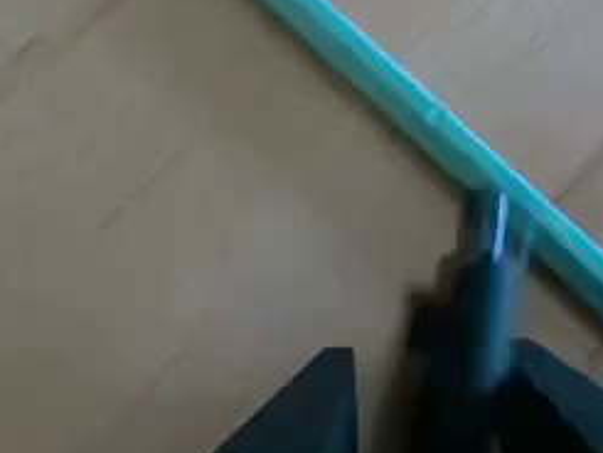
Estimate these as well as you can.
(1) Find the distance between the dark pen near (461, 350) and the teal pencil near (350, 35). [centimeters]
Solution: 5.1
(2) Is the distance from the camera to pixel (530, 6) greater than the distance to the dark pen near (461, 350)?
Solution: Yes.
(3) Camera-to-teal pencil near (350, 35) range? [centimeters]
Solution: 12.2
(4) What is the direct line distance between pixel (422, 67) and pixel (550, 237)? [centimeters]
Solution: 3.5
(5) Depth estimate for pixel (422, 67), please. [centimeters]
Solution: 12.5
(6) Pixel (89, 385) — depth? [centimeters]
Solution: 10.6
